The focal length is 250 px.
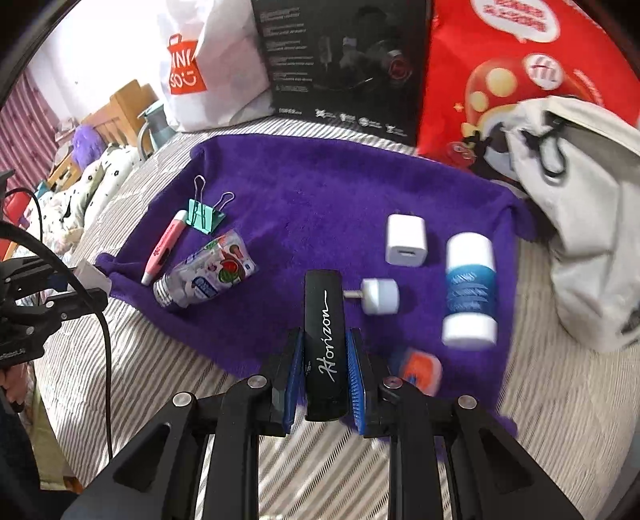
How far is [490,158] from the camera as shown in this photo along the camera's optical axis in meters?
0.19

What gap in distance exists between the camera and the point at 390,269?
0.18m

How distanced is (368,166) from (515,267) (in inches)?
6.06

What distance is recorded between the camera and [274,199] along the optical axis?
0.23 metres

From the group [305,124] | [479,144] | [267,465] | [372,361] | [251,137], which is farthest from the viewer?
[305,124]

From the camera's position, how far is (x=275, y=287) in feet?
0.60

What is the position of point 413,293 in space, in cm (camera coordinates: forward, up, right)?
(17.0, -1.5, 6.4)

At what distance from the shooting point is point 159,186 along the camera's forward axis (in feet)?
0.93

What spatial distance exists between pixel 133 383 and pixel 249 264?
0.16 meters

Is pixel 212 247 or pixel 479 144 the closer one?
pixel 212 247

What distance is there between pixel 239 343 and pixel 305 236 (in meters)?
0.10

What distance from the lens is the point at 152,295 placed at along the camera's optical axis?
162 mm

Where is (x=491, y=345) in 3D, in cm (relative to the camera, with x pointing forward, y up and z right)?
(12.2, -4.5, 10.3)

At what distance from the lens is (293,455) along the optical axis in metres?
0.13

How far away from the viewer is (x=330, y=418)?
0.10 metres

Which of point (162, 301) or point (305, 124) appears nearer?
point (162, 301)

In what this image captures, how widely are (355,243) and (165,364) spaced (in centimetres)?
19.0

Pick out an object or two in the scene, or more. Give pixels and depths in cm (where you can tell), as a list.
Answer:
- clear candy bottle (204, 272)
- purple towel (320, 200): 22.0 cm
- small white plug (378, 296): 14.9 cm
- black case (325, 339): 11.6 cm
